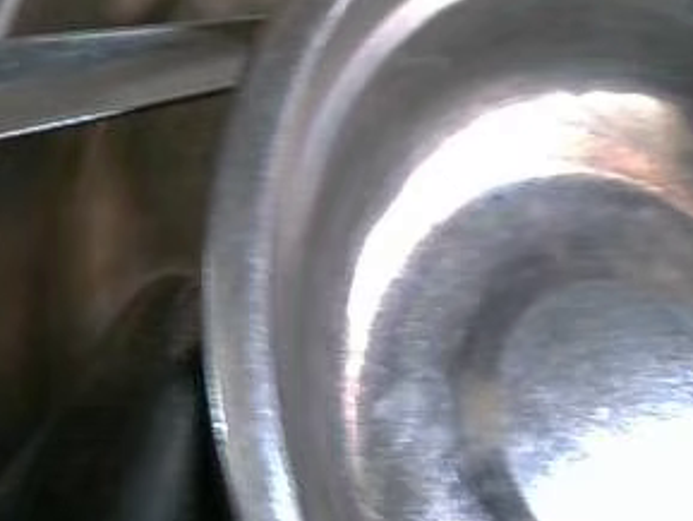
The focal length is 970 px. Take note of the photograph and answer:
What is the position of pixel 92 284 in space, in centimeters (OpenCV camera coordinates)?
(-3.1, 0.3, 12.2)

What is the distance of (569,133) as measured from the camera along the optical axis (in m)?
0.143

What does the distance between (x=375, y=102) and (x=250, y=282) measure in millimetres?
42

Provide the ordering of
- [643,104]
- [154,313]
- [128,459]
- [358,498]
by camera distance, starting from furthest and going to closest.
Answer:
1. [643,104]
2. [358,498]
3. [154,313]
4. [128,459]

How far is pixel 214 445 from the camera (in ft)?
0.264

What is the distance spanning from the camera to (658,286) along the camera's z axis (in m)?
0.148

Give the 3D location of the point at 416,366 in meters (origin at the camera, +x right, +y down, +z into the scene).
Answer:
(0.009, 0.014, 0.128)

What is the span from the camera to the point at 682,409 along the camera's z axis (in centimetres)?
14.1

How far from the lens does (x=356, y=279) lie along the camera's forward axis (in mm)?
127

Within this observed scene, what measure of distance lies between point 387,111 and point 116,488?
0.214 feet

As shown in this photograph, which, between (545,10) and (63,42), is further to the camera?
(545,10)

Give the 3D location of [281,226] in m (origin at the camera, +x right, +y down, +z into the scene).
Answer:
(-0.006, -0.003, 0.089)

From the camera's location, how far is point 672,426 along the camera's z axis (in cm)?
13.9

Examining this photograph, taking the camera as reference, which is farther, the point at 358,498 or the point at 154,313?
the point at 358,498

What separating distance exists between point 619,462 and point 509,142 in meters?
0.048

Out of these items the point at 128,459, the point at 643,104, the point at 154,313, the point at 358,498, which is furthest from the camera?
the point at 643,104

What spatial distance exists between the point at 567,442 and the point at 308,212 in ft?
0.182

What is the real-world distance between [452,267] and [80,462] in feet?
0.245

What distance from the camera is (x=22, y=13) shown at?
104 millimetres

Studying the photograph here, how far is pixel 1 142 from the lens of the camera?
9.9 centimetres

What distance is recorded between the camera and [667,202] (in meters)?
0.152

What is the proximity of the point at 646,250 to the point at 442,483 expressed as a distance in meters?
0.052

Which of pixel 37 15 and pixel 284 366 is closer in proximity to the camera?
pixel 284 366
